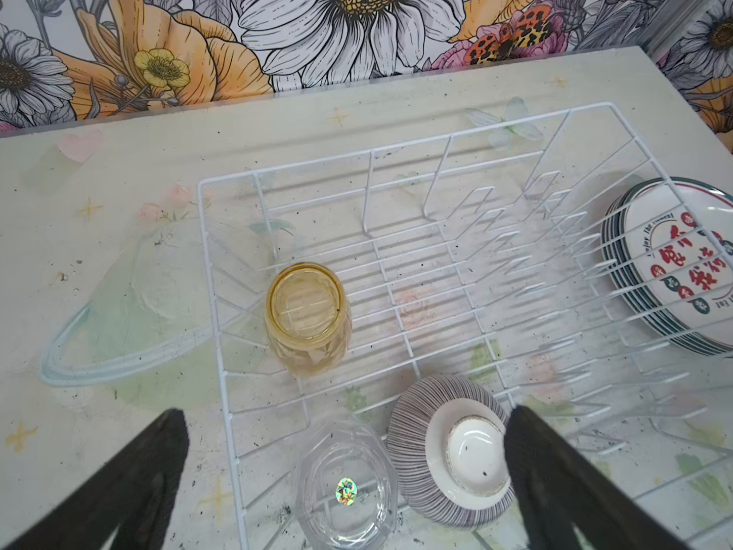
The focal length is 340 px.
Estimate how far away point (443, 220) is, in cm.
39.8
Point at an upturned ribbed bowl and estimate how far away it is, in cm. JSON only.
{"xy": [450, 450], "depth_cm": 25.1}
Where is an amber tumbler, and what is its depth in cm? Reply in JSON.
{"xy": [306, 313], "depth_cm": 25.6}
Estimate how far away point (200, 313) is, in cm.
35.9
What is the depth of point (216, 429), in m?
0.32
